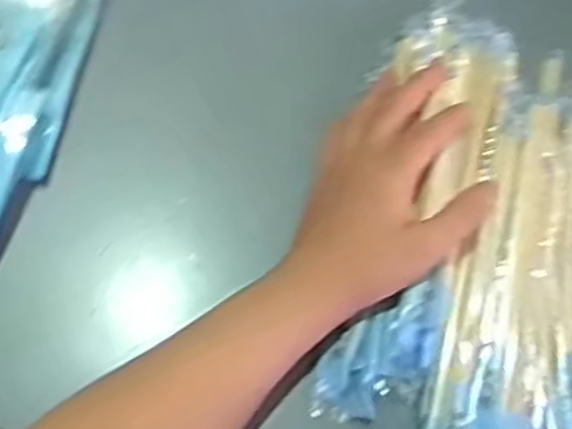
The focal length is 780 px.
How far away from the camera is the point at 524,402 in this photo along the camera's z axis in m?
0.464

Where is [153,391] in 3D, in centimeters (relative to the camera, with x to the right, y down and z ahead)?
(-6.7, 8.9, 39.5)

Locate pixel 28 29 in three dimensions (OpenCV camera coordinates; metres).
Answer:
(-0.171, -0.123, 0.493)

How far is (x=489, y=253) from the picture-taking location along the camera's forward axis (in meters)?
0.481

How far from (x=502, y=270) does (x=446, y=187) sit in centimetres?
5.7

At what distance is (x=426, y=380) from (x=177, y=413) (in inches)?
5.85

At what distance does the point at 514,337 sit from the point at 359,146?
13.8cm

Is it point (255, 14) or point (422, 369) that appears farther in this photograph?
point (255, 14)

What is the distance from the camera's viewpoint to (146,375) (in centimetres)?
39.9

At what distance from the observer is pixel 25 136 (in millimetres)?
474

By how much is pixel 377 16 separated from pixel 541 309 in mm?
278

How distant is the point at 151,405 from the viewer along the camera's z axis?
0.393 m

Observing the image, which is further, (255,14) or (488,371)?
(255,14)

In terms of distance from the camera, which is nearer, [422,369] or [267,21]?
[422,369]

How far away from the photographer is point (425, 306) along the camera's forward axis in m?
0.466

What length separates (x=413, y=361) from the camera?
18.43 inches

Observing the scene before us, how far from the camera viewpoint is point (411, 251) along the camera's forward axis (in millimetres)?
450

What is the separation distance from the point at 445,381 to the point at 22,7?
0.353 metres

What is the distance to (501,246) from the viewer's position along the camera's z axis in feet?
1.594

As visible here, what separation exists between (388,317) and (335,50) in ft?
0.930

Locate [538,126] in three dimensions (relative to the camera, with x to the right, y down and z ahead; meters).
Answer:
(0.153, -0.056, 0.509)
